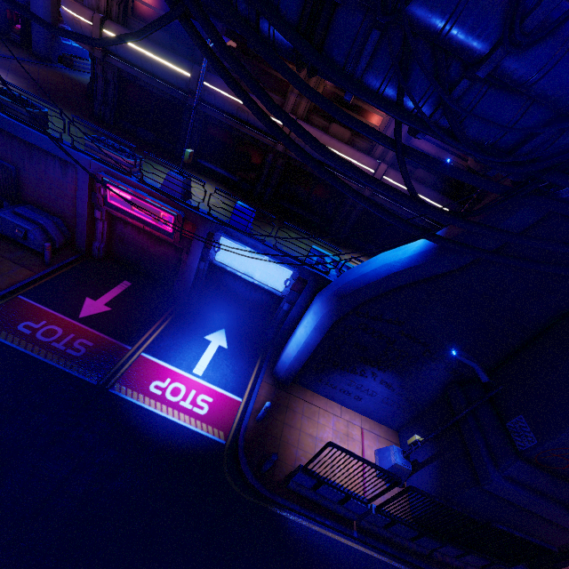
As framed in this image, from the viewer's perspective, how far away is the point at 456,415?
9445 mm

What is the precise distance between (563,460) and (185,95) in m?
20.6

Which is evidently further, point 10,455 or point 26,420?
point 26,420

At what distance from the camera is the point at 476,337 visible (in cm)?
998

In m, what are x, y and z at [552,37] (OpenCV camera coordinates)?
(3.20, -2.94, 3.39)

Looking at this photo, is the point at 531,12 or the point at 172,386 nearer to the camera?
the point at 531,12

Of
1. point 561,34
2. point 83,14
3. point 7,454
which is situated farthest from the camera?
point 83,14

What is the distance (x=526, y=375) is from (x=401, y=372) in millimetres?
3893

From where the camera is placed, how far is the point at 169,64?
45.0ft

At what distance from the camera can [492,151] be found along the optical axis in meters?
4.69

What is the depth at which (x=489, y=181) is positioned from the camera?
5129 mm

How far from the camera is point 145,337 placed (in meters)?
11.8

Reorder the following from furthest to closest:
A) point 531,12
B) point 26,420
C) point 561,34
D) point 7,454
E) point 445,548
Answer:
point 445,548, point 26,420, point 7,454, point 561,34, point 531,12

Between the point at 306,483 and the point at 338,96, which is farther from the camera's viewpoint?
the point at 338,96

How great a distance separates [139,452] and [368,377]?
28.3ft

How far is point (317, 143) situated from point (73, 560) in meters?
10.4

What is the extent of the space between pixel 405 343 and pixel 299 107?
39.9 feet

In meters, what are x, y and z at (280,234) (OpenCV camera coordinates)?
(-0.20, -2.51, 14.21)

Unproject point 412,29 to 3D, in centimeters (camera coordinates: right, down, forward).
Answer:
(178, -356, 397)

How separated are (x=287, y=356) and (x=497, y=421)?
295 inches

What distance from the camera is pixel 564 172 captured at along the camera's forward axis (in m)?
4.84

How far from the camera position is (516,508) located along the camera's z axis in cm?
875

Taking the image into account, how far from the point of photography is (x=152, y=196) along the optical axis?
11.5 meters
